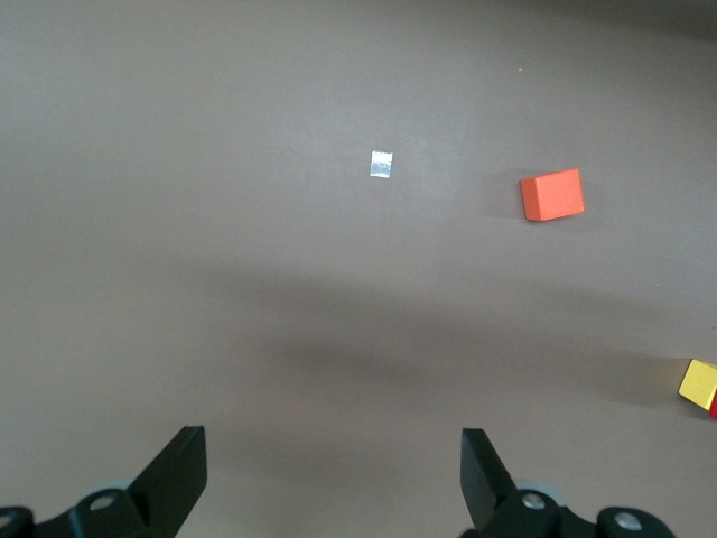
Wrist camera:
What's the depth to pixel (x=62, y=211)? No need to be exact. Write numbers in words.
Twenty-one inches.
From the viewpoint of this shot, is pixel (x=33, y=108) under 10 inches away? Yes or no?
No.
What distance separates pixel (x=49, y=209) from pixel (x=614, y=426)? No need to be exact. Write numbers in words.
Thirty-one inches.
Is it more than 8 inches from the camera to pixel (x=189, y=94)? Yes or no?
Yes.
31 inches: is pixel (x=22, y=242) farther than that from the camera? Yes or no?
No.
Tell me the distance from the camera to pixel (x=5, y=315). No need to be exact. Write numbers in words.
Twenty-two inches.
